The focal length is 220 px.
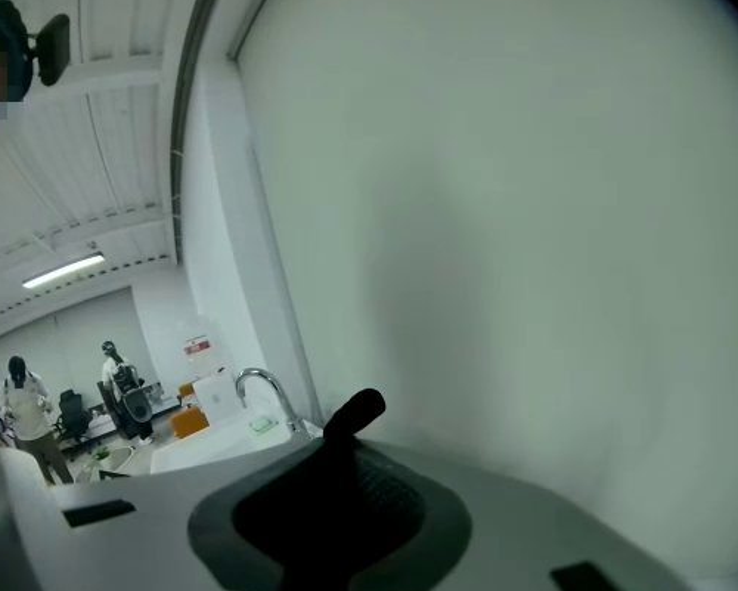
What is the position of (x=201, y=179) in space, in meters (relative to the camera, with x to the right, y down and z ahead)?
(-0.776, -0.585, 0.847)

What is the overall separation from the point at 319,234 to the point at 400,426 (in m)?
0.54

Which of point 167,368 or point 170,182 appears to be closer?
point 170,182

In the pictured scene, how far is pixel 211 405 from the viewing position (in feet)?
3.89

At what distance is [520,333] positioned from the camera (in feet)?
1.02

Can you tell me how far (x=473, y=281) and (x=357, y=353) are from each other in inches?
13.46

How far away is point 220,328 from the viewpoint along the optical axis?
4.186 ft

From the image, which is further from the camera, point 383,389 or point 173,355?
point 173,355

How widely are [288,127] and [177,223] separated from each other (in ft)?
9.15

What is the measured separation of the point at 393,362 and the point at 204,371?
1.50 metres

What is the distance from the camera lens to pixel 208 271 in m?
1.11

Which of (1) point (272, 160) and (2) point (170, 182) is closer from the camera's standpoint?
(1) point (272, 160)

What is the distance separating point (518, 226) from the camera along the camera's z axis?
0.952 ft

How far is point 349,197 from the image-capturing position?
487 millimetres

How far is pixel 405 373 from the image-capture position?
47.3 cm

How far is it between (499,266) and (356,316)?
0.34m

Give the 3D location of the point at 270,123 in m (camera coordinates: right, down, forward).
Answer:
(-0.319, -0.612, 0.643)

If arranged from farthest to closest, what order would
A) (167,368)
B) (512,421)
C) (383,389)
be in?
(167,368) → (383,389) → (512,421)

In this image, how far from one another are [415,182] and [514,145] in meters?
0.17

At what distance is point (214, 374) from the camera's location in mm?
1293

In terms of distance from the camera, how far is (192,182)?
105.1cm

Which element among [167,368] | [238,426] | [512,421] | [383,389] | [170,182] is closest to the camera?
[512,421]

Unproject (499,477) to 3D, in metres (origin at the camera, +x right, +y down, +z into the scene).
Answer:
(0.273, 0.348, 0.331)
